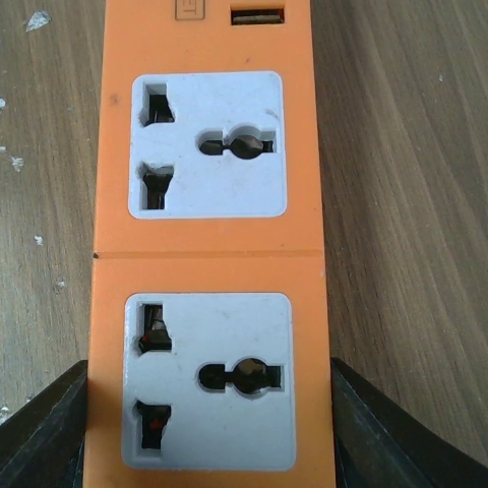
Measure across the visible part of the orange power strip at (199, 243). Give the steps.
Real size ≈ 4.8 cm
Endpoints: (95, 243), (322, 243)
Size in pixels = 322 - 95 = 227 px
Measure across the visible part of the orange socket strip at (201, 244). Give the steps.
Real size ≈ 4.8 cm
Endpoints: (95, 244), (322, 244)
Size in pixels = 322 - 95 = 227 px
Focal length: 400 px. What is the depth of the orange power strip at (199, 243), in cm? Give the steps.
Depth = focal length * real size / size in pixels = 400 * 4.8 / 227 = 8.5 cm
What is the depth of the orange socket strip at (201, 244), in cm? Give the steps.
Depth = focal length * real size / size in pixels = 400 * 4.8 / 227 = 8.5 cm
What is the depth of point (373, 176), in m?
0.12
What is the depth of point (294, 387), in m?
0.08
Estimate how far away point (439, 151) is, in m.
0.12
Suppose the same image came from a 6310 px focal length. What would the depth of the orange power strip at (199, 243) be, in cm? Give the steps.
Depth = focal length * real size / size in pixels = 6310 * 4.8 / 227 = 133.4 cm
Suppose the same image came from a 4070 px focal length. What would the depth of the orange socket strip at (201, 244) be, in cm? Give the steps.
Depth = focal length * real size / size in pixels = 4070 * 4.8 / 227 = 86.1 cm
